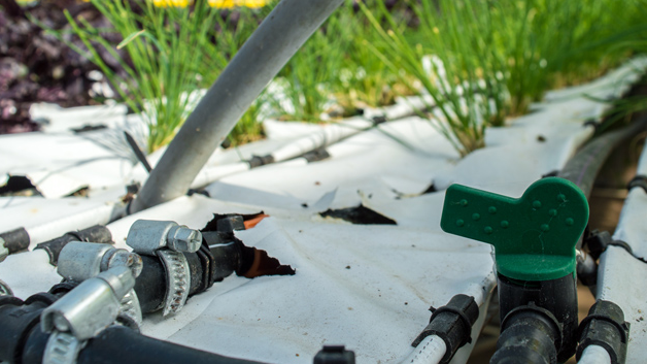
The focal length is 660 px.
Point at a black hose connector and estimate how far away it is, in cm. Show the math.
Location: (200, 265)
Edge pixels: (137, 296), (242, 243)
Apparent span = √((242 − 137)² + (296 − 243)²) = 118 px
Physical span ≈ 4.6 cm
Distance = focal length × physical span ÷ apparent span = 660 × 4.6 ÷ 118 = 25.7 cm
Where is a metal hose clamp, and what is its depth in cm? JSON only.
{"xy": [80, 323], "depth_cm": 18.1}
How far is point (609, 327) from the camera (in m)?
0.215
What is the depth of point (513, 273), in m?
0.214
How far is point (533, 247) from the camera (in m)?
0.219
